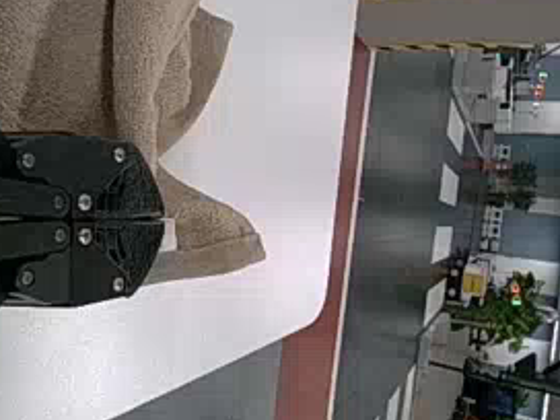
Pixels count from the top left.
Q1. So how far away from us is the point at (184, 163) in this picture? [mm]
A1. 311 millimeters.

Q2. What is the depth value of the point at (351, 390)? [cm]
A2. 354.3 centimeters.

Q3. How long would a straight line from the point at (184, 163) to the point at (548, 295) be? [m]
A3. 15.737 meters.

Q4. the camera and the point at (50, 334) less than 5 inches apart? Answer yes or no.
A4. No.

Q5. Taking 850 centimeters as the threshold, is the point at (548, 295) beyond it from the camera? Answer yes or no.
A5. Yes.

